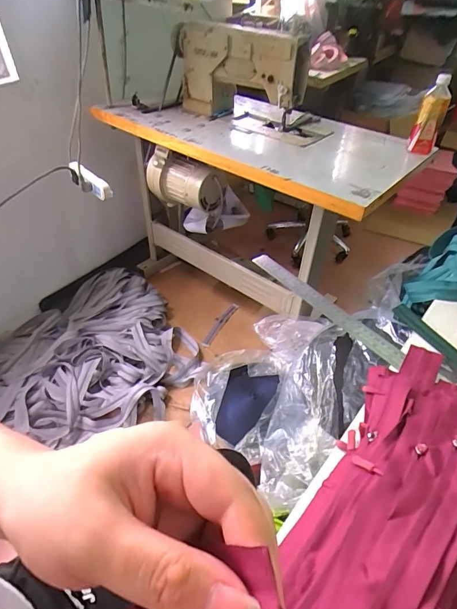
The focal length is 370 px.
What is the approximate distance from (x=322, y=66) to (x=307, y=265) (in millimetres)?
1276

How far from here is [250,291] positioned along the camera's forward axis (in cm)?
134.6

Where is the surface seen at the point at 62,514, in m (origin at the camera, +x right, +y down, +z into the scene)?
(-0.066, 0.083, 0.145)

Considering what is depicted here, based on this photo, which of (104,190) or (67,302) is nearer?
(104,190)

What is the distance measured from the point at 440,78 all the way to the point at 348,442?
1012 mm

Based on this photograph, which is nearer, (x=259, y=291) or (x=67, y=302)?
(x=259, y=291)

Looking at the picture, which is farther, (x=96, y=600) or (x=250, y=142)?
(x=250, y=142)

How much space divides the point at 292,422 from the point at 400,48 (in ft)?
8.302

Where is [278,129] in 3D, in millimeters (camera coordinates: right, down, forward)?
(158, -548, 1164)

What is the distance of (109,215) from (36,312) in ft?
1.467

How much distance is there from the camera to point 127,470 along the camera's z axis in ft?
0.512

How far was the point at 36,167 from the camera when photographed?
3.616 feet

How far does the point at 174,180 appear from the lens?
3.717ft

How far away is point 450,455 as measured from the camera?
33.0cm

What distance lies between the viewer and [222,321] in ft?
4.777

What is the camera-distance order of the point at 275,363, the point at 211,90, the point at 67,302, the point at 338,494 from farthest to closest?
the point at 67,302, the point at 211,90, the point at 275,363, the point at 338,494

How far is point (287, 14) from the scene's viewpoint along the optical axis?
2145mm

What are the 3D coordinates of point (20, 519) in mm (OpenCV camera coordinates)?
(-87, 90, 153)

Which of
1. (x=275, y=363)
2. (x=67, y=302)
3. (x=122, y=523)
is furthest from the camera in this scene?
(x=67, y=302)

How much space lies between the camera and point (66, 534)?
139mm

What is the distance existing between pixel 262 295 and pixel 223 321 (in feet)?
0.689

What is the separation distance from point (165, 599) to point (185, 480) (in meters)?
0.039

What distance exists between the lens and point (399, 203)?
6.813ft
